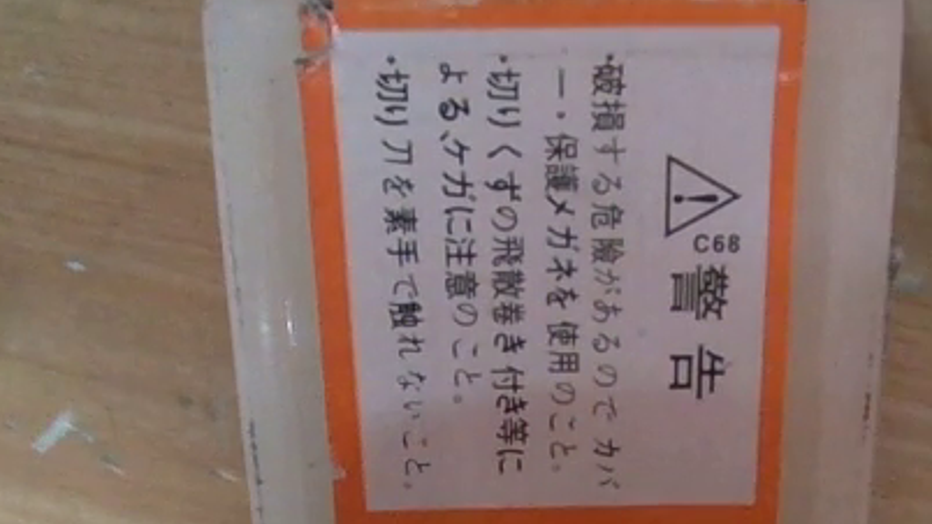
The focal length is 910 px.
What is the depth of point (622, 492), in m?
0.070
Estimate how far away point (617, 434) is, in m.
0.069
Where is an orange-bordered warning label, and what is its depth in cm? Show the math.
Position in the image: (555, 163)
Opposite edges: (317, 269), (790, 265)
Size in pixels = sqrt((790 - 317)**2 + (269 - 265)**2) = 473 px
True size ~ 3.5 cm
Depth = focal length * true size / size in pixels = 910 * 3.5 / 473 = 6.7 cm
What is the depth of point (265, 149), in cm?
6.4
